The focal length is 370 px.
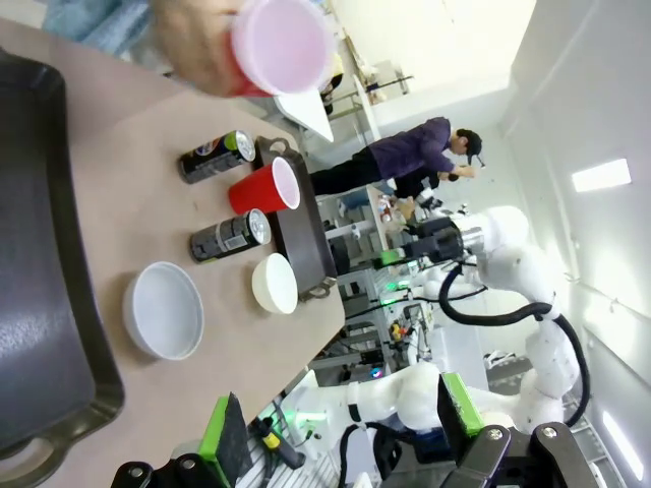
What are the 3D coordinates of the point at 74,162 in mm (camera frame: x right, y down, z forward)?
(-304, -113, 384)

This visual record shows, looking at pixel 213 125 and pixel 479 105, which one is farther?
pixel 479 105

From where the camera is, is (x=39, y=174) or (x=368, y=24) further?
(x=368, y=24)

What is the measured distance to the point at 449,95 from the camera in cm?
415.7

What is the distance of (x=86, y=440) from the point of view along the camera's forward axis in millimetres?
301

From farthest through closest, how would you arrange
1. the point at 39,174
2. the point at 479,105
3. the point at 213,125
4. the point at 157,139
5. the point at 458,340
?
the point at 479,105 → the point at 458,340 → the point at 213,125 → the point at 157,139 → the point at 39,174

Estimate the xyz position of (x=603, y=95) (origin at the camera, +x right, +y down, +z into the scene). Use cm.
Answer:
(260.0, -142.6, 240.5)

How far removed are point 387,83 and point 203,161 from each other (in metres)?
3.986

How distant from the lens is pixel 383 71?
3860 millimetres

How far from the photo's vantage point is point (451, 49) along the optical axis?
3.592 metres

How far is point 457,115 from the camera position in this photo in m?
4.434

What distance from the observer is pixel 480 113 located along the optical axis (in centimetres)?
445.2

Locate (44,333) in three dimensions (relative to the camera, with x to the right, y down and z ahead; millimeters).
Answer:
(-273, 82, 292)

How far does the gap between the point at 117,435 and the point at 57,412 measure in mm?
91

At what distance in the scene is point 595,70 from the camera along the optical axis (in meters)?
2.388

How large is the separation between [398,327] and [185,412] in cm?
262.3

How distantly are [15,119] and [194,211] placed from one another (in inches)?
15.39

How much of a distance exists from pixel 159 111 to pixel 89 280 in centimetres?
38.7

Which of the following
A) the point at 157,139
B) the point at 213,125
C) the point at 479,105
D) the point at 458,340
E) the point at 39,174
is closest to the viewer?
the point at 39,174

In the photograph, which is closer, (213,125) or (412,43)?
(213,125)

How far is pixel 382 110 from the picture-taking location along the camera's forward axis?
4323 millimetres

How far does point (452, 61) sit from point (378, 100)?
102.8 centimetres

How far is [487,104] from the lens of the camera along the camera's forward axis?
427.5 centimetres
